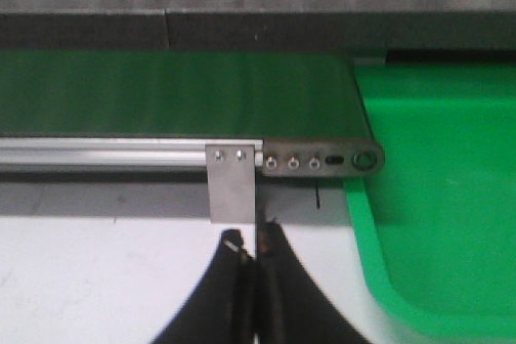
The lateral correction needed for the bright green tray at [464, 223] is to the right.
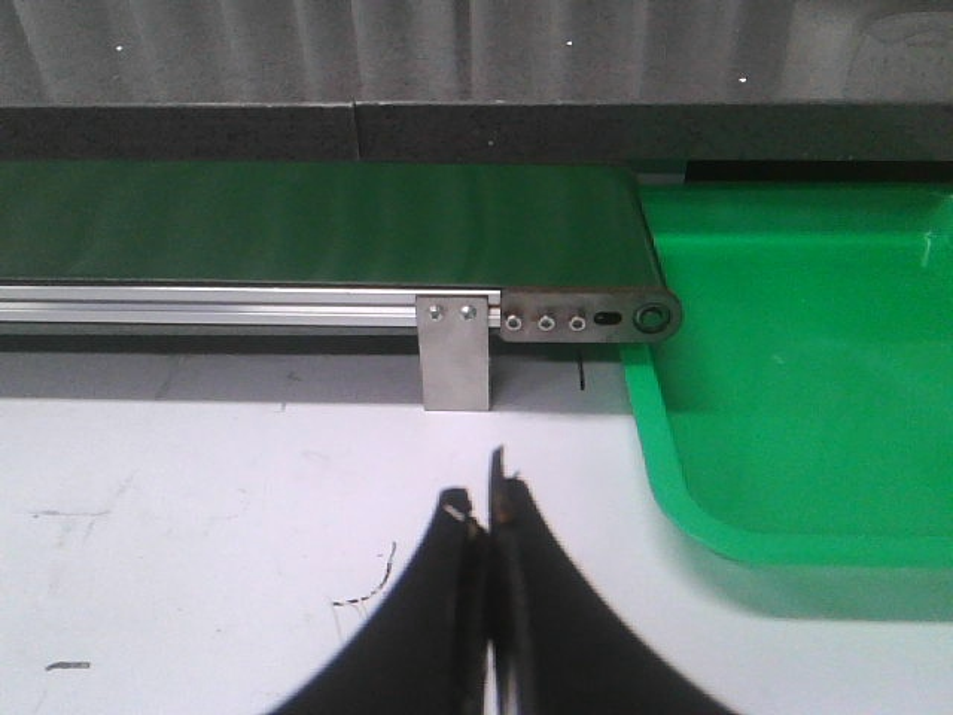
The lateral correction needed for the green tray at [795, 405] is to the right.
